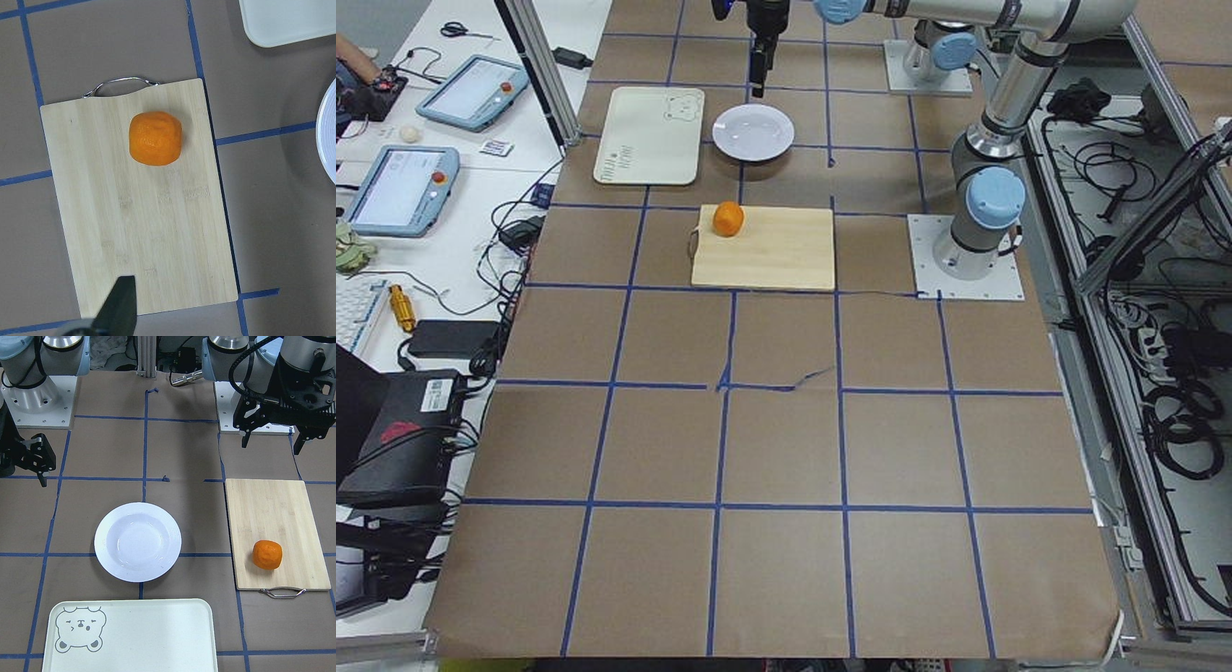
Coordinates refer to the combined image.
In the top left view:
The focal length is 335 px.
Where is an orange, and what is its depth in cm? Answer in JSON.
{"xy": [155, 139], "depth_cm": 41.4}
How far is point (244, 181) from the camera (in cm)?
49.9
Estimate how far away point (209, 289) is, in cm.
50.0
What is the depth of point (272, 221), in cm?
50.2
